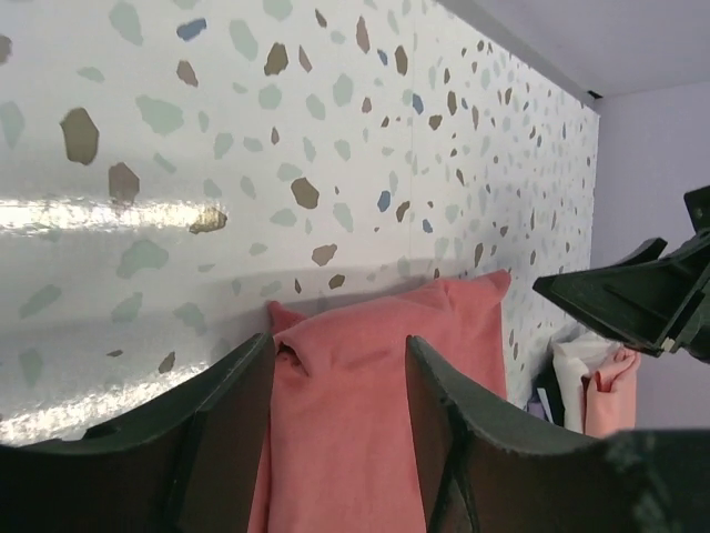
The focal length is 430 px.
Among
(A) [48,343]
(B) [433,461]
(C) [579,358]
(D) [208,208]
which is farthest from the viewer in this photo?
(C) [579,358]

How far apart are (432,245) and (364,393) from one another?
5.66 inches

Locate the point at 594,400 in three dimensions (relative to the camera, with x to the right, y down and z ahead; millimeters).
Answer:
(268, 151, 496)

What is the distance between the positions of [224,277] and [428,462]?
0.483 feet

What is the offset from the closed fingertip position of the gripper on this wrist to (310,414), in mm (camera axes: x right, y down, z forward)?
(-18, 49, 72)

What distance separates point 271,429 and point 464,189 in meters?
0.26

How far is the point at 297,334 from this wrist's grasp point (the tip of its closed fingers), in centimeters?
4.9

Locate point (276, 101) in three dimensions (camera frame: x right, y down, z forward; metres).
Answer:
(-0.045, -0.088, 0.226)

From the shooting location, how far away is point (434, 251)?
35.1 cm

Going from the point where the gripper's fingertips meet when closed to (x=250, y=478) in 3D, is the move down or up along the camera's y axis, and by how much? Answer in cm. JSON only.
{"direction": "down", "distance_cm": 2.9}

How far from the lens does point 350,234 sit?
27.5cm

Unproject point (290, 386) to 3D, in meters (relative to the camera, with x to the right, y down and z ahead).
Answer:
(-0.034, 0.055, 0.205)

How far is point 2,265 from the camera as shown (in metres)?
0.15

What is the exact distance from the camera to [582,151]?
0.63 m

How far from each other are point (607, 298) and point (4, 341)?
14.29 inches

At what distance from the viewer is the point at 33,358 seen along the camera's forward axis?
0.16 meters

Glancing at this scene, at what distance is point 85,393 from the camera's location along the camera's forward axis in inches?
6.69

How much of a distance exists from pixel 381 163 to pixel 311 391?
6.22 inches

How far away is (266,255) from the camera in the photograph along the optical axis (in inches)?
9.04

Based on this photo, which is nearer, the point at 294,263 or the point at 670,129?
the point at 294,263

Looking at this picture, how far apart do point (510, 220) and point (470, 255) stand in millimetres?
90

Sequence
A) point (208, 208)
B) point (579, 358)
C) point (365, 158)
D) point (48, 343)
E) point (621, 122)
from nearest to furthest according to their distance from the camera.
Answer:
1. point (48, 343)
2. point (208, 208)
3. point (365, 158)
4. point (579, 358)
5. point (621, 122)

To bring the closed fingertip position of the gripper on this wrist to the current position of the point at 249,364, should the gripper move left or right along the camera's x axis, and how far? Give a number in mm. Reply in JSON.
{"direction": "left", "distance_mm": 21}

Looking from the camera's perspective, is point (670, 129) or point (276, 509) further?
point (670, 129)

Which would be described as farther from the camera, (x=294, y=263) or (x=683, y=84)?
(x=683, y=84)

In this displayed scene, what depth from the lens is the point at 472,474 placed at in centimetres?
6.2

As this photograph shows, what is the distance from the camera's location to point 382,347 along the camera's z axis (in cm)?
22.9
